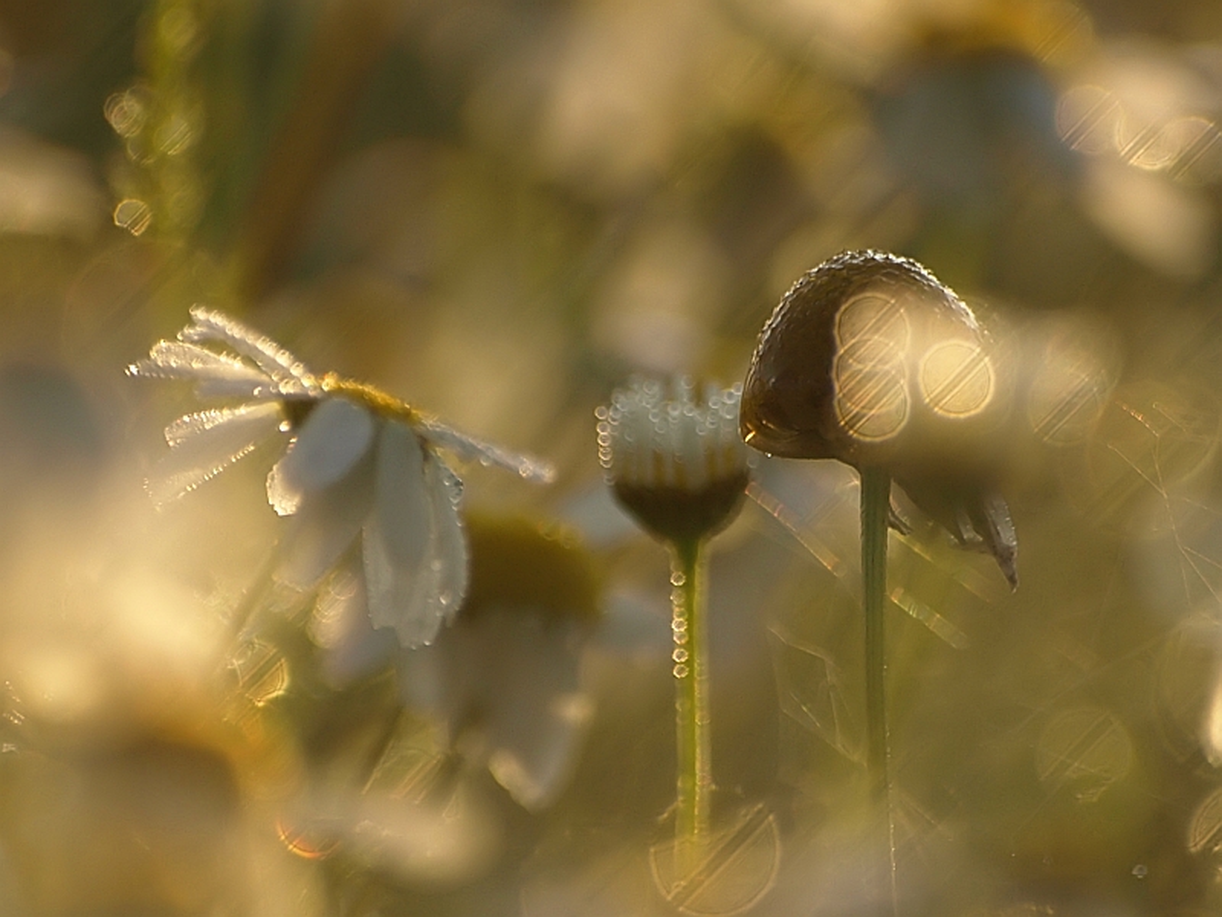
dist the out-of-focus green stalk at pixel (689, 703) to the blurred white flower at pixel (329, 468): 2.0 cm.
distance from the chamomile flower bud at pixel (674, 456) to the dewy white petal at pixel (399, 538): 1.7 cm.
